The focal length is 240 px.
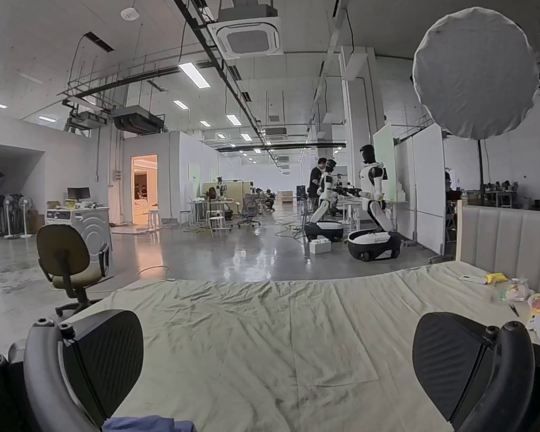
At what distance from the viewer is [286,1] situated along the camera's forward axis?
3969mm

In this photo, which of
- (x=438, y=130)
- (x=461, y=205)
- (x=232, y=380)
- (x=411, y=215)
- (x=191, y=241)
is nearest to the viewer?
(x=232, y=380)

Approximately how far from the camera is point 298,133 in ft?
27.621

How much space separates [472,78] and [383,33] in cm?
598.4

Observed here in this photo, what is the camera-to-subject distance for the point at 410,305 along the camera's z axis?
2.777 ft

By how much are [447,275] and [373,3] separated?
5956mm

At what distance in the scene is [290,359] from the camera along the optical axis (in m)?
0.629

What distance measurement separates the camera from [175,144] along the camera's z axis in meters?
7.137

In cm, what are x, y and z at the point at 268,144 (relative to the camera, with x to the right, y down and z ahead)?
(-6.4, -262.0, 852.3)

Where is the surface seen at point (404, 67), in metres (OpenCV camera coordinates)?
(4.476, -4.864, 6.157)

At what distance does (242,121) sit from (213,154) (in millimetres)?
1616

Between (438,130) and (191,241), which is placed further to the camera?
(191,241)

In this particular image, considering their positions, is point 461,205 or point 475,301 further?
point 461,205

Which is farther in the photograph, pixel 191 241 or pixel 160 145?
pixel 160 145

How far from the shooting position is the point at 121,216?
6988 mm

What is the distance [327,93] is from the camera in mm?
7243

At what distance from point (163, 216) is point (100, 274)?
19.758 feet

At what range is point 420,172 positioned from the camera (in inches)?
124.53

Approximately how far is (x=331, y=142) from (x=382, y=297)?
7636 mm

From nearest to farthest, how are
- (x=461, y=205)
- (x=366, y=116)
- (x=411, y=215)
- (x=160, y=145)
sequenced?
(x=461, y=205) → (x=411, y=215) → (x=366, y=116) → (x=160, y=145)

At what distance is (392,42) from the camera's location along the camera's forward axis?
5107mm

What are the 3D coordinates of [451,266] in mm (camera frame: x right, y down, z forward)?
(1058, 324, 1137)

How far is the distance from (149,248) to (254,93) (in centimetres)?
685.2
